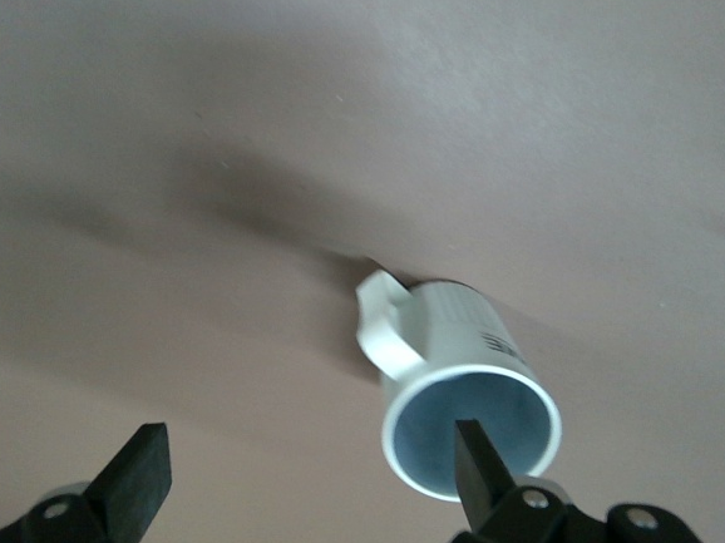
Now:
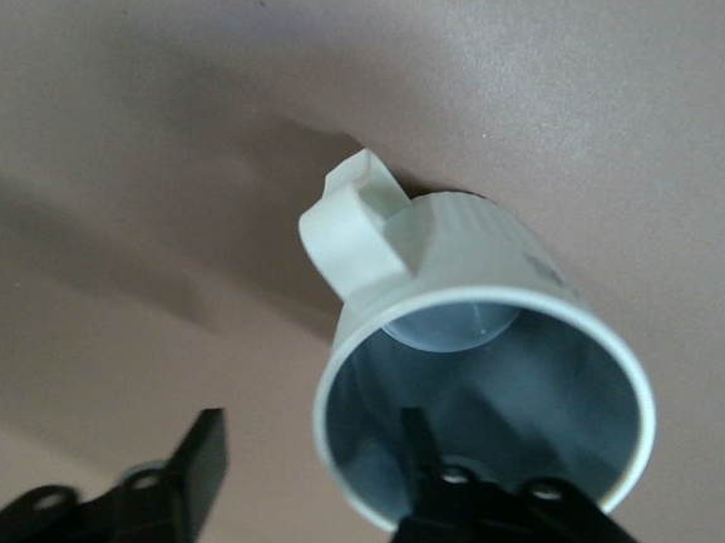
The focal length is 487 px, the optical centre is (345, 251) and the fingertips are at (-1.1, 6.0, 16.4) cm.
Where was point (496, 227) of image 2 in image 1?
[464, 312]
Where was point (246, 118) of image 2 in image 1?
[298, 252]
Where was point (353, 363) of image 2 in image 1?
[402, 415]
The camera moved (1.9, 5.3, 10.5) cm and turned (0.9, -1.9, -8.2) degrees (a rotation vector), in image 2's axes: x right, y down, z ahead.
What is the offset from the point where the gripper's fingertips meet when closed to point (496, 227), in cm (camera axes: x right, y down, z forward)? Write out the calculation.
Same point in image 1: (464, 312)
Lens distortion: small
With the camera's turn undone = (464, 312) rotated by (-0.9, 1.9, 8.2) degrees = (471, 338)
Parallax in y = 338 - 227 = 111 px
Pixels from centre = 338 - 251 = 87 px
Depth = (focal length × move down - pixels from centre × move ahead) / parallax = (487 × 5.3 - 87 × 10.5) / 111 = (2581.1 - 913.5) / 111 = 1667.6 / 111 = 15.0 cm
Right of the camera = (x - centre x) × depth / focal length = (496 - 345) × 15.0 / 487 = 4.7 cm
Down from the camera = (y - centre y) × depth / focal length = (227 - 251) × 15.0 / 487 = -0.7 cm
From the fingertips = (right, down, depth) - fingertips = (4.7, -0.7, 15.0) - (-1.1, 6.0, 16.4) = (5.8, -6.7, -1.4) cm
Between the fingers? no
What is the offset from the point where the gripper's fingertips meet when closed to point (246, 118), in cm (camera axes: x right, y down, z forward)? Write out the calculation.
Same point in image 1: (298, 252)
Lens distortion: small
With the camera's turn undone = (298, 252) rotated by (-0.9, 1.9, 8.2) degrees = (314, 254)
Parallax in y = 254 - 118 = 136 px
Pixels from centre = 254 - 251 = 3 px
Depth = (focal length × move down - pixels from centre × move ahead) / parallax = (487 × 5.3 - 3 × 10.5) / 136 = (2581.1 - 31.5) / 136 = 2549.6 / 136 = 18.7 cm
Right of the camera = (x - centre x) × depth / focal length = (246 - 345) × 18.7 / 487 = -3.8 cm
Down from the camera = (y - centre y) × depth / focal length = (118 - 251) × 18.7 / 487 = -5.1 cm
From the fingertips = (right, down, depth) - fingertips = (-3.8, -5.1, 18.7) - (-1.1, 6.0, 16.4) = (-2.7, -11.1, 2.3) cm
Between the fingers? no
